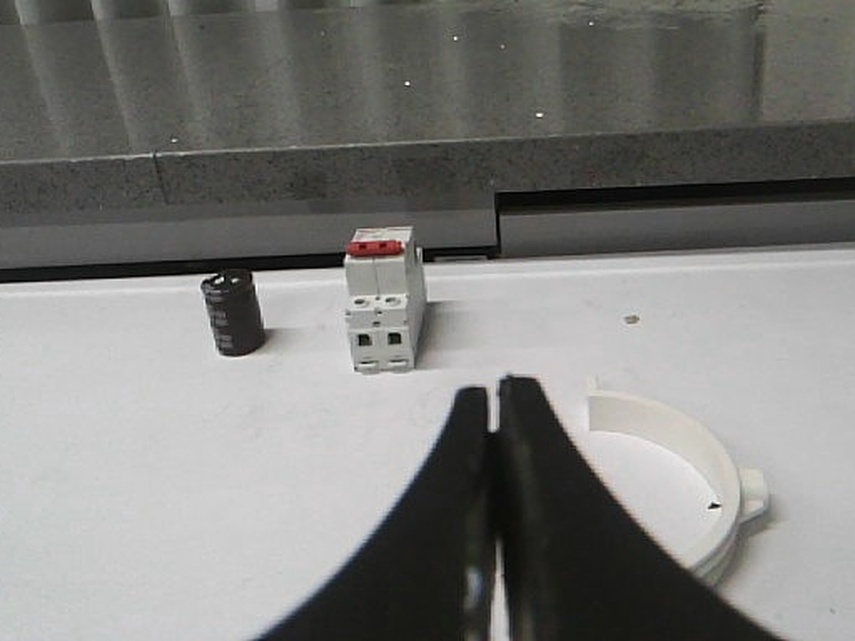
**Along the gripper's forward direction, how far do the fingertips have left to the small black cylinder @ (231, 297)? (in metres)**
0.341 metres

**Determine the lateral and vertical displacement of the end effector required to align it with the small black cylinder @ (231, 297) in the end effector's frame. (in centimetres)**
15.9 centimetres to the left; 14.2 centimetres down

